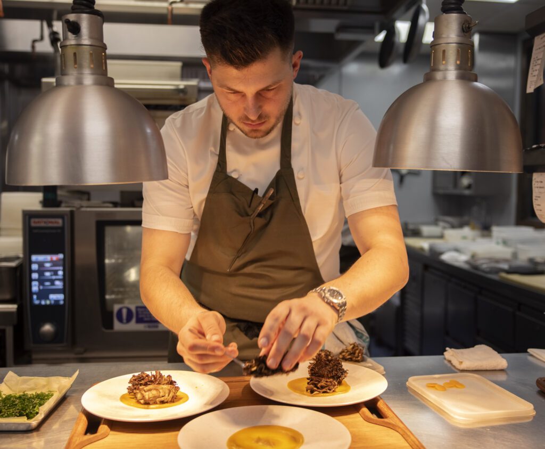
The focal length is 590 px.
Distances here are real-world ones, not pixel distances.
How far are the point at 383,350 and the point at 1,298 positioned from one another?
11.7ft

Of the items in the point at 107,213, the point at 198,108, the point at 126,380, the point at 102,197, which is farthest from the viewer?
the point at 102,197

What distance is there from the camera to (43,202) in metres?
2.79

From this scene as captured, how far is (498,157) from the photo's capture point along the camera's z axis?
1169 millimetres

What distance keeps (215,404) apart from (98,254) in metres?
1.70

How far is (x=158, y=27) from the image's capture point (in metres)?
3.68

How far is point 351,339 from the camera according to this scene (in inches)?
65.7

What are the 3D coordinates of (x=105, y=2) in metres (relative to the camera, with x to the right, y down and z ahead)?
(-0.67, -0.89, 2.37)

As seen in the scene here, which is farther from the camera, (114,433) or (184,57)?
(184,57)

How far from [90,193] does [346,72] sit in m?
3.60

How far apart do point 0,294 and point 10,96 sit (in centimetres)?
221

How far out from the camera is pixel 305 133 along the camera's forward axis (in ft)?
6.06

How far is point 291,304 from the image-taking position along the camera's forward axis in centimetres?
121

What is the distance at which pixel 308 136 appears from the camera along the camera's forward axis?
1844 mm

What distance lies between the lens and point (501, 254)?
406 cm

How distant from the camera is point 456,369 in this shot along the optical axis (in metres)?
1.57

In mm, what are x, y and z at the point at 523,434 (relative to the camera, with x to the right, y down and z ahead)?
(505, 421, 1181)

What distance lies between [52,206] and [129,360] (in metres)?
0.83

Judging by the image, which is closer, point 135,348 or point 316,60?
point 135,348

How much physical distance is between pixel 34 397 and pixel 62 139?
60cm

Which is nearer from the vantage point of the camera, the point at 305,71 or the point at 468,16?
the point at 468,16

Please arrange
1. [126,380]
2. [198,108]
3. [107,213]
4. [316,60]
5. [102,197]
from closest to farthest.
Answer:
[126,380] < [198,108] < [107,213] < [316,60] < [102,197]

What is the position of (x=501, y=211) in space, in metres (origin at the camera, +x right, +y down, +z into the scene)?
(2.10, -0.12, 5.39)
